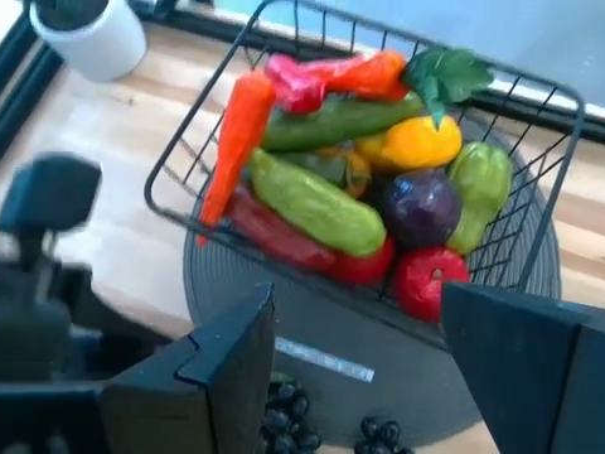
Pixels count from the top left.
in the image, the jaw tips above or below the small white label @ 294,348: above
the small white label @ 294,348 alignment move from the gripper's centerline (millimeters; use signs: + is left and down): 39, 189
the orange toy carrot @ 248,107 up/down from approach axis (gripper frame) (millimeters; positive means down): -33
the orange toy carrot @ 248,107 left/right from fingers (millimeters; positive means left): 67
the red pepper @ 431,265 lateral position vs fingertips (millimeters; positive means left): -80
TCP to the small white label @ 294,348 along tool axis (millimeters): 230
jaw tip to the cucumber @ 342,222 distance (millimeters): 202
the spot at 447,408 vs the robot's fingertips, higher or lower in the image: lower
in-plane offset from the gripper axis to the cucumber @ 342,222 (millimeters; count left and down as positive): -3, 49
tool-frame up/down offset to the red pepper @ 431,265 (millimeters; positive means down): 94
